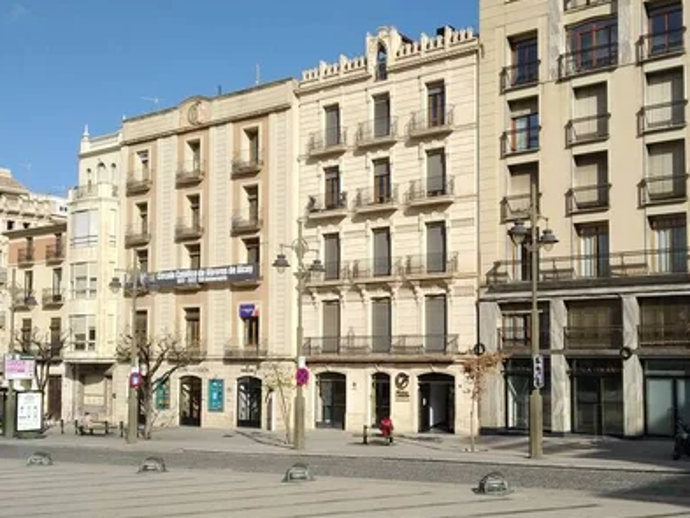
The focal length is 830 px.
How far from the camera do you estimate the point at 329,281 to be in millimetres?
39940

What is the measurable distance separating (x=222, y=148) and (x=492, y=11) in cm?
1618

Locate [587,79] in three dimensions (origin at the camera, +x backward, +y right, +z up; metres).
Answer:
(-32.93, 9.70, 7.16)

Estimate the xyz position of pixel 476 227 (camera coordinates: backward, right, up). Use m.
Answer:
(-35.23, 5.65, 1.35)

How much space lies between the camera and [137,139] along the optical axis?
4853 cm

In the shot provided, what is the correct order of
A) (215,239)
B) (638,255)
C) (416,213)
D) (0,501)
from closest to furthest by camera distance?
(0,501) → (638,255) → (416,213) → (215,239)

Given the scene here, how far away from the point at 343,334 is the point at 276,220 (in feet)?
23.1

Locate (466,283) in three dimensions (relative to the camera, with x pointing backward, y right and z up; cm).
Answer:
(-3512, 519, -105)

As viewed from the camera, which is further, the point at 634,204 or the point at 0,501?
the point at 634,204

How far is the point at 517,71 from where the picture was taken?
3525cm

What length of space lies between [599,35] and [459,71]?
20.5ft

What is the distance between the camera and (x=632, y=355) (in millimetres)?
30179

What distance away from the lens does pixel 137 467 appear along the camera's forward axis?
25.1m

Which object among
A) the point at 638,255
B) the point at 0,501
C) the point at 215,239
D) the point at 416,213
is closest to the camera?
the point at 0,501

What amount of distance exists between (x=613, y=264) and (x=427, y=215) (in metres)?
8.90

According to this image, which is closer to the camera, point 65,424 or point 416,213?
point 416,213

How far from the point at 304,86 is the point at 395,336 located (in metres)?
13.8

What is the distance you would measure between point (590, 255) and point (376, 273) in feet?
33.8

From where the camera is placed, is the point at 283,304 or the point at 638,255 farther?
the point at 283,304

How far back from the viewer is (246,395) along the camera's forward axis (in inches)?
1655

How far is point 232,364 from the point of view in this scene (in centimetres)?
4233

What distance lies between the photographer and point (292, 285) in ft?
134

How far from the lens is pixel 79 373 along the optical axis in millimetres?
48978
